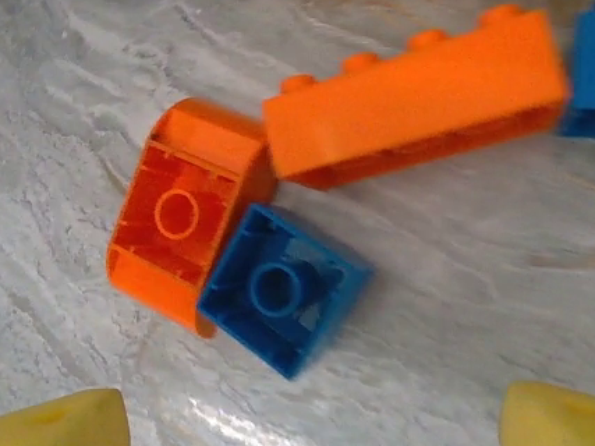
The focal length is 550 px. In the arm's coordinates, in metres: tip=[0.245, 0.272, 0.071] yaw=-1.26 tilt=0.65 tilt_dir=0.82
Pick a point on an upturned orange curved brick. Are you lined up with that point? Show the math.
Upturned orange curved brick: pixel (179, 212)
Spot straight below the gripper: (386, 359)
Offset right in the picture: about -0.050 m
Offset up in the picture: about 0.040 m
Picture right, in the arm's axes = (cos(yaw), sin(yaw)) = (cos(-1.26), sin(-1.26)) = (0.306, -0.952)
Picture up, in the arm's axes = (-sin(yaw), cos(yaw)) = (0.952, 0.306)
Move = offset right * picture right + offset up * picture up = -0.050 * (0.306, -0.952) + 0.040 * (0.952, 0.306) = (0.023, 0.060) m
Goal = tip + move = (0.245, 0.272) + (0.023, 0.060) = (0.268, 0.332) m
Length of the move = sqrt(0.023^2 + 0.060^2) = 0.064 m
Lined up (within 0.02 m)? 0.064 >= 0.02, so no
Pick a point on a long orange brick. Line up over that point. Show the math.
Long orange brick: pixel (418, 114)
Spot straight below the gripper: (386, 359)
Offset right in the picture: about 0.017 m
Offset up in the picture: about 0.056 m
Picture right, in the arm's axes = (cos(yaw), sin(yaw)) = (cos(-1.26), sin(-1.26)) = (0.306, -0.952)
Picture up, in the arm's axes = (-sin(yaw), cos(yaw)) = (0.952, 0.306)
Move = offset right * picture right + offset up * picture up = 0.017 * (0.306, -0.952) + 0.056 * (0.952, 0.306) = (0.059, 0.001) m
Goal = tip + move = (0.245, 0.272) + (0.059, 0.001) = (0.304, 0.273) m
Length of the move = sqrt(0.059^2 + 0.001^2) = 0.059 m
Lined up to begin with (within 0.02 m)? 0.059 >= 0.02, so no
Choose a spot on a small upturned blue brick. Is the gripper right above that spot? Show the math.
Small upturned blue brick: pixel (282, 290)
Spot straight below the gripper: (386, 359)
Offset right in the picture: about -0.022 m
Offset up in the picture: about 0.020 m
Picture right, in the arm's axes = (cos(yaw), sin(yaw)) = (cos(-1.26), sin(-1.26)) = (0.306, -0.952)
Picture up, in the arm's axes = (-sin(yaw), cos(yaw)) = (0.952, 0.306)
Move = offset right * picture right + offset up * picture up = -0.022 * (0.306, -0.952) + 0.020 * (0.952, 0.306) = (0.012, 0.027) m
Goal = tip + move = (0.245, 0.272) + (0.012, 0.027) = (0.257, 0.299) m
Length of the move = sqrt(0.012^2 + 0.027^2) = 0.030 m
Lined up (within 0.02 m)? 0.030 >= 0.02, so no
